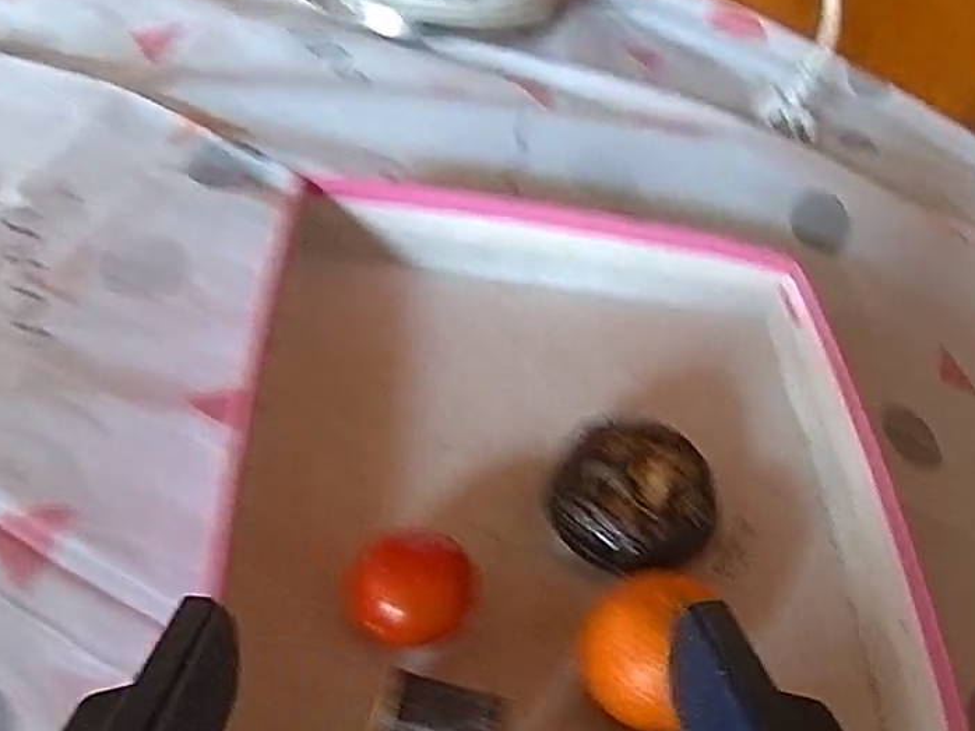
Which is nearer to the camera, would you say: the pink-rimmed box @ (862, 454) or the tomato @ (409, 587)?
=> the tomato
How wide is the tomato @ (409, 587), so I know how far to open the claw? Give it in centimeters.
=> approx. 3.0 centimetres
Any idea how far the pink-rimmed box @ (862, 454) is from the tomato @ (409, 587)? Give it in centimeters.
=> approx. 15.1 centimetres
